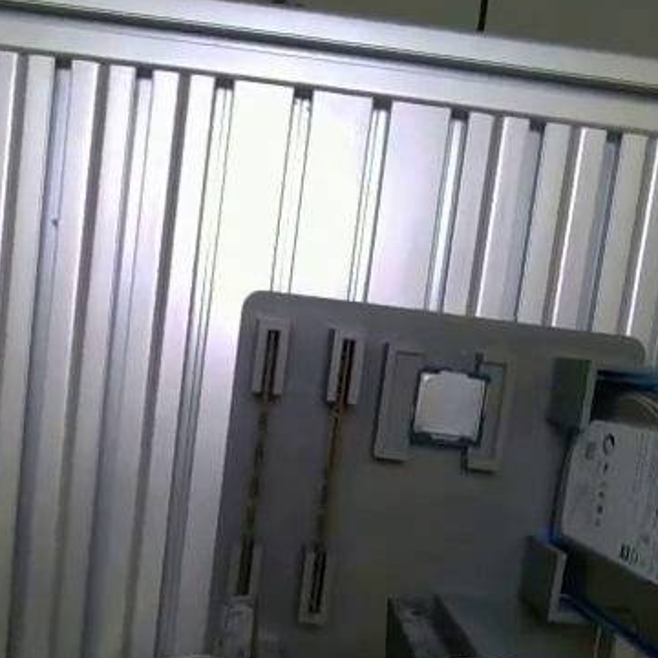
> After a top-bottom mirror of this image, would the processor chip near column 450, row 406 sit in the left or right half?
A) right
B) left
A
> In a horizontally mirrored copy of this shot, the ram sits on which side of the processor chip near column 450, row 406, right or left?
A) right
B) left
A
